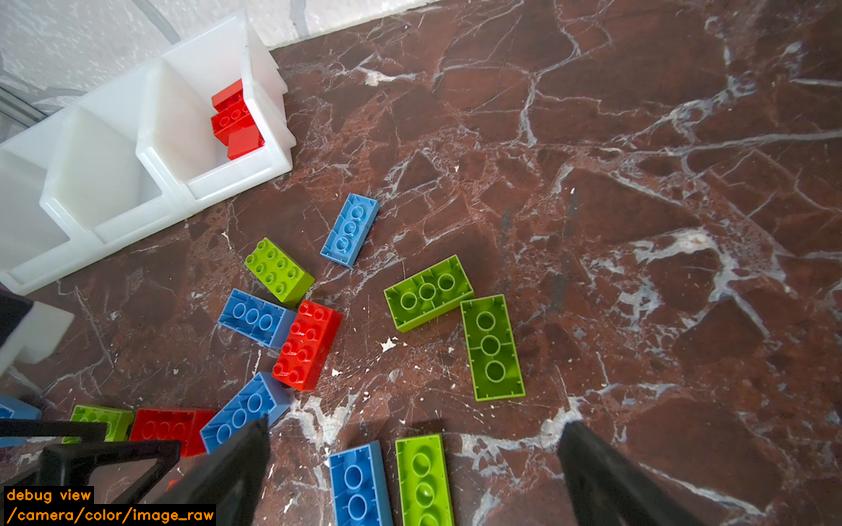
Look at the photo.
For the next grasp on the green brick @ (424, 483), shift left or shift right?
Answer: right
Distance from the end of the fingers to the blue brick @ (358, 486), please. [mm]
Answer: 141
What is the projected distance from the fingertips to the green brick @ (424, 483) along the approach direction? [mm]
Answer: 52
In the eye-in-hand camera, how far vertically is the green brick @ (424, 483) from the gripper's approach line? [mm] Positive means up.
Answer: -121
